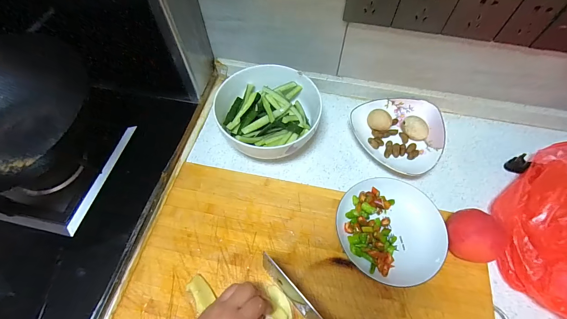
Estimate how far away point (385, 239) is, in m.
0.450
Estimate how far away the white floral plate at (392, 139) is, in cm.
57.6
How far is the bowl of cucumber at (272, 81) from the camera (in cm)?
56.9
